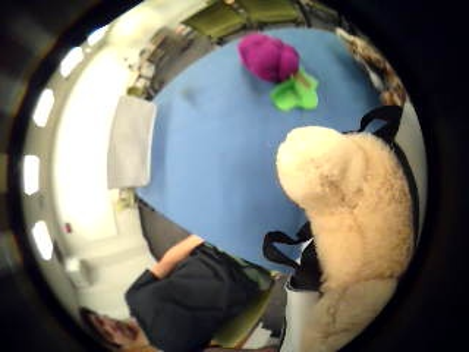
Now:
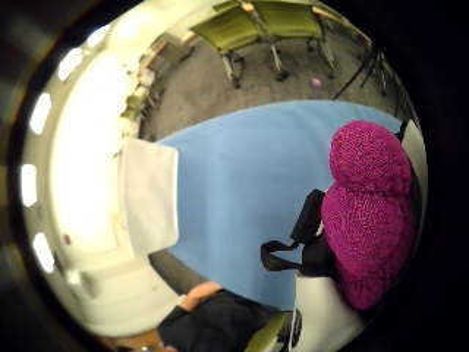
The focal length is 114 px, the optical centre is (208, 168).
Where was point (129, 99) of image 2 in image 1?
[130, 89]
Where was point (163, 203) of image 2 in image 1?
[140, 145]
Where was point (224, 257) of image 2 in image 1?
[177, 179]
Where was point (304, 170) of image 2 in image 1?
[229, 77]
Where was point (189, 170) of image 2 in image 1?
[161, 115]
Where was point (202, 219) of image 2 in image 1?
[165, 148]
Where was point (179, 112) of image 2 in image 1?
hidden
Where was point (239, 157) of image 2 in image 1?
[189, 90]
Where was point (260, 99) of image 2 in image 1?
hidden
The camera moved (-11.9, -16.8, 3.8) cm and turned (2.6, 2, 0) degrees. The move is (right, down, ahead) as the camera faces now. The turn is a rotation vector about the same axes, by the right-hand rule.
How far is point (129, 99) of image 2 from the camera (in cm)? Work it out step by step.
Match in image 1: (130, 89)
Lens distortion: too large to triangulate
Estimated depth ≈ 170.9 cm
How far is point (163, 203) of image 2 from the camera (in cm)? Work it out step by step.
Match in image 1: (140, 145)
Lens distortion: too large to triangulate
Estimated depth ≈ 31.1 cm
